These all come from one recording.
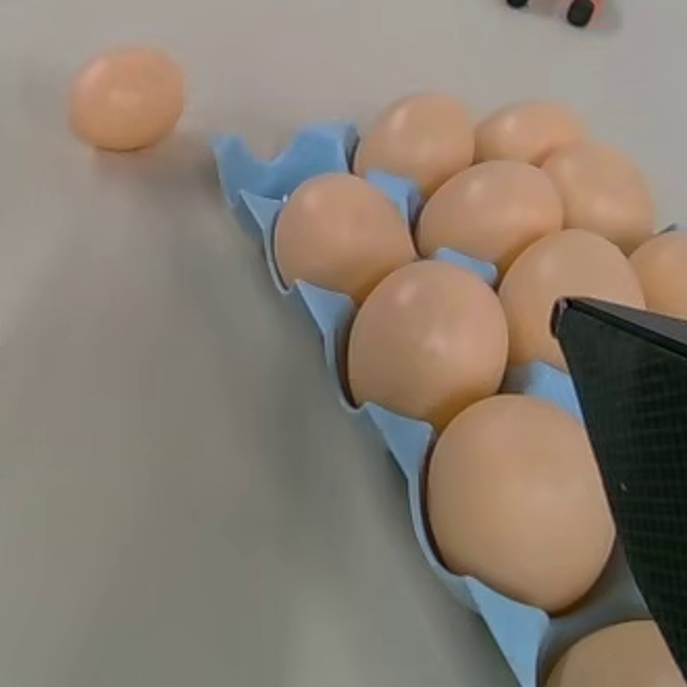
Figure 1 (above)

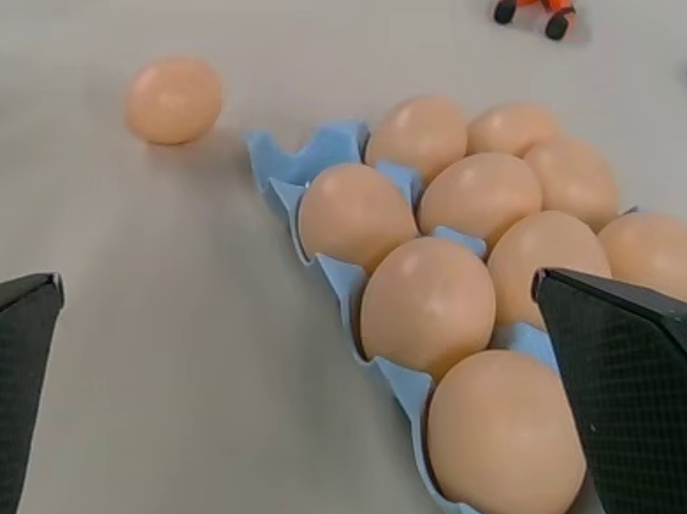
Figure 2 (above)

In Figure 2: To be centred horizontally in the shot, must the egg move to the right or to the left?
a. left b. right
b
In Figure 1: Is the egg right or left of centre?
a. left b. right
a
